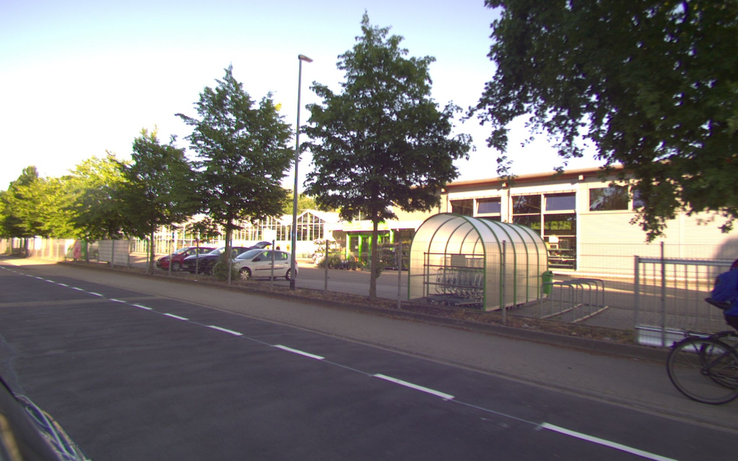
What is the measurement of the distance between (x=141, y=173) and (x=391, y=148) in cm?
1444

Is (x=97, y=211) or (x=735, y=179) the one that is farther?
(x=97, y=211)

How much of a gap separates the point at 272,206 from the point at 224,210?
1.73m

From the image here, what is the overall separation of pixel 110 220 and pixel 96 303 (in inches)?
654

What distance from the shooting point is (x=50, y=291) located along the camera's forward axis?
40.2 feet

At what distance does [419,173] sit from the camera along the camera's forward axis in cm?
993

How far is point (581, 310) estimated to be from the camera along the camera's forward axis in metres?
11.3

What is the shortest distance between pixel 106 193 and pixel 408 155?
878 inches

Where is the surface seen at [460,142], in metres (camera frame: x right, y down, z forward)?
(2.41, -2.24, 10.44)

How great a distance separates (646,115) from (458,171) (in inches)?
167

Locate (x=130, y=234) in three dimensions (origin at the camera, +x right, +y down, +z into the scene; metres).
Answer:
(-14.74, 0.21, 24.52)

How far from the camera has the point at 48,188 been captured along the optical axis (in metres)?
33.3

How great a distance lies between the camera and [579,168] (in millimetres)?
25331

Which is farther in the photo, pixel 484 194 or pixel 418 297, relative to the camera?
pixel 484 194

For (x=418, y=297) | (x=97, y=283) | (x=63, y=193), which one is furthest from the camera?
(x=63, y=193)

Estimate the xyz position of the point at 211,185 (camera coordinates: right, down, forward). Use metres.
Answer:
(-5.61, -1.54, 14.09)

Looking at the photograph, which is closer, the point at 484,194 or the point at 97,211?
the point at 97,211

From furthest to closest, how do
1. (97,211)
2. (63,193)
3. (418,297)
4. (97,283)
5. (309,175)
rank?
(63,193)
(97,211)
(97,283)
(418,297)
(309,175)

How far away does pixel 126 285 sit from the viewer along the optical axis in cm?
1562

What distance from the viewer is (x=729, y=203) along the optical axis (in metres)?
5.30

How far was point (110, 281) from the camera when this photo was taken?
57.3 feet

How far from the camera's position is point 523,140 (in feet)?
26.2

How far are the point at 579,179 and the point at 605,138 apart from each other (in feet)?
66.3
